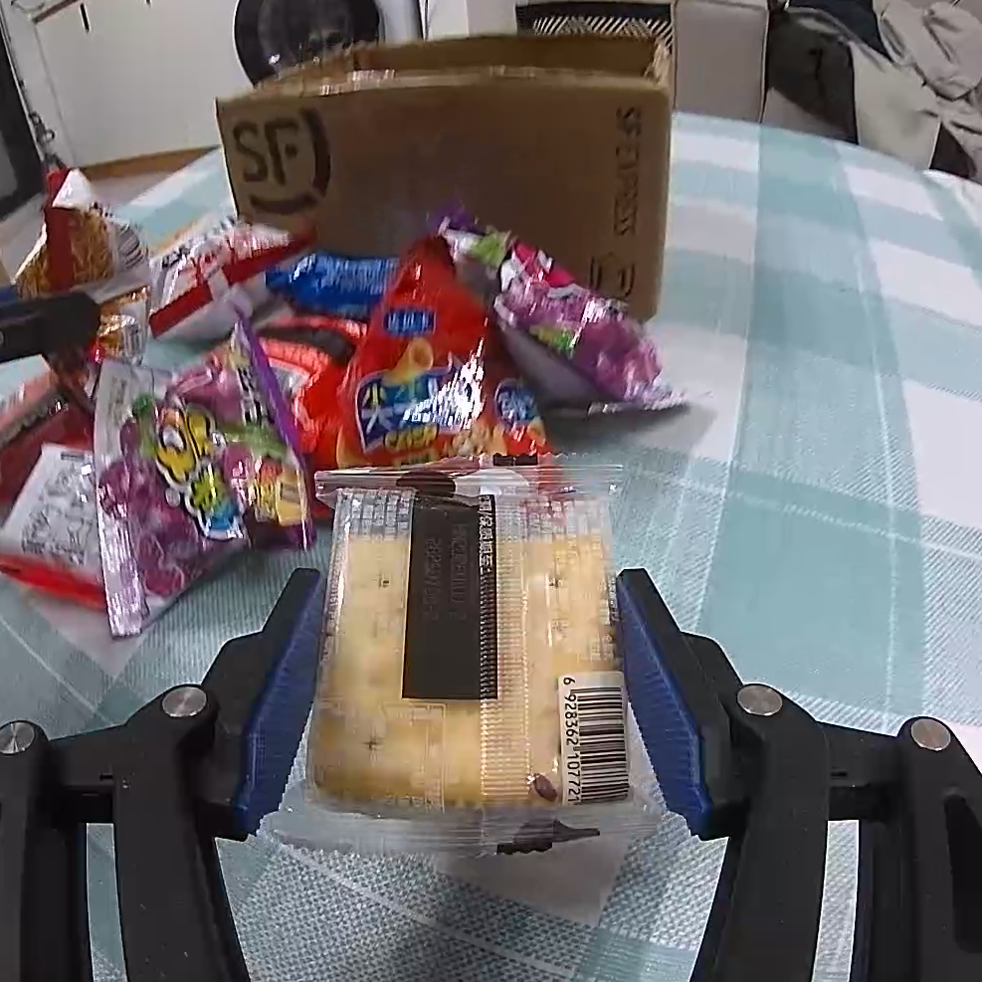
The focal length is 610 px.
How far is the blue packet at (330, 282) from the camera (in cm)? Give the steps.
Real size ≈ 2.3 cm
Endpoints: (328, 315), (332, 254)
Apparent size = √((332 − 328)² + (315 − 254)²) = 61 px
Distance = focal length × real size / apparent size = 610 × 2.3 / 61 = 23.0 cm
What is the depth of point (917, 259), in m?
0.27
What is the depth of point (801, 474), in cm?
17.6
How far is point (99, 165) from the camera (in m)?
2.11
